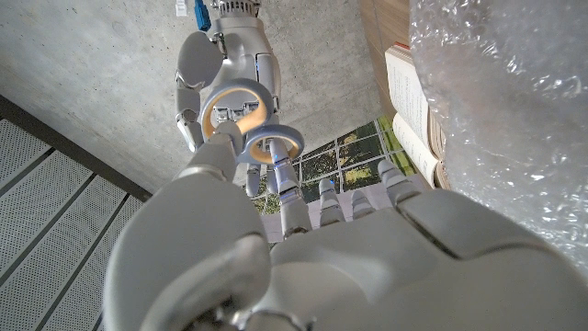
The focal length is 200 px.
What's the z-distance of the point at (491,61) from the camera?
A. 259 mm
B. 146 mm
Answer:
B
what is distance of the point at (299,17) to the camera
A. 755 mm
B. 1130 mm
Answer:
A
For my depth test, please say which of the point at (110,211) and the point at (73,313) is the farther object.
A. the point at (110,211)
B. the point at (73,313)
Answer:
A
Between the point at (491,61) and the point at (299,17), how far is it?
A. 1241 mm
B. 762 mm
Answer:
B
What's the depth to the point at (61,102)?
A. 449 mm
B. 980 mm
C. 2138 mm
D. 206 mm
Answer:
B
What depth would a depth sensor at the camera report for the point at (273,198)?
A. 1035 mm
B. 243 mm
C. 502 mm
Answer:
A
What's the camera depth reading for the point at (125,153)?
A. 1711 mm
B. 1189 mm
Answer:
B
